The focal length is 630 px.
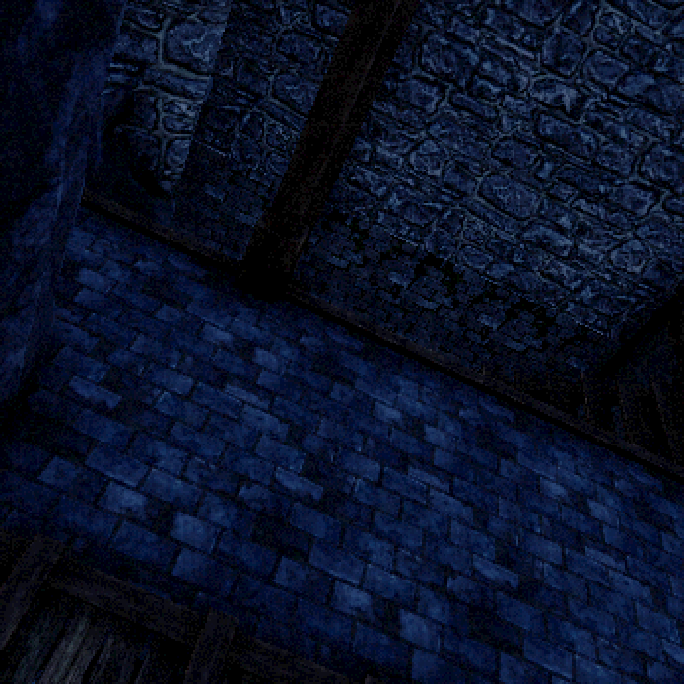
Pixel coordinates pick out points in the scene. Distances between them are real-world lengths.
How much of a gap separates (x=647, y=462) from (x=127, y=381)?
4.60 m

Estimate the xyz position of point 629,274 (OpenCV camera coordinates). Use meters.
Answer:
(3.91, -0.95, 8.48)

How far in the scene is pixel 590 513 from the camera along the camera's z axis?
212 inches

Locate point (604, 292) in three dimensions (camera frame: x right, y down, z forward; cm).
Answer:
(366, -73, 875)

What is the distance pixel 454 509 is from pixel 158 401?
2.27m

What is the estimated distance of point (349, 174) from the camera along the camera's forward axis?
833cm

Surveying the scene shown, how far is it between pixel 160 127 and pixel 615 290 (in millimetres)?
6358

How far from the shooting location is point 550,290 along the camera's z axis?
8.91 meters

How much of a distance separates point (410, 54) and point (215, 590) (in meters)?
6.03

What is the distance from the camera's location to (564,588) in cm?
480

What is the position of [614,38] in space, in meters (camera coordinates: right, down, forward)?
(3.03, -3.38, 6.55)

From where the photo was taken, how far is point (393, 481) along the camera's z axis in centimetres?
480

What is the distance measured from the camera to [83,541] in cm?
372

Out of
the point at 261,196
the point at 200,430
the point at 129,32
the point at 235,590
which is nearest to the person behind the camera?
the point at 235,590

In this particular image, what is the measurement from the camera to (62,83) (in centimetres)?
301

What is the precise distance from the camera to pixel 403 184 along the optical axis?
27.2ft

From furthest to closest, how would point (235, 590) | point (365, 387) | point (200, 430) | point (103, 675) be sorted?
point (365, 387), point (200, 430), point (235, 590), point (103, 675)

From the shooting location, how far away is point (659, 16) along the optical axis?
6.32 meters

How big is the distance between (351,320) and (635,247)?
15.4ft

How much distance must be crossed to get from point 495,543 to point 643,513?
1.65m

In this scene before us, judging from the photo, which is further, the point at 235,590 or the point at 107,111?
the point at 107,111

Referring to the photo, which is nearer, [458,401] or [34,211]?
[34,211]

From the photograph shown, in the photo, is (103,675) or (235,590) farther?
(235,590)
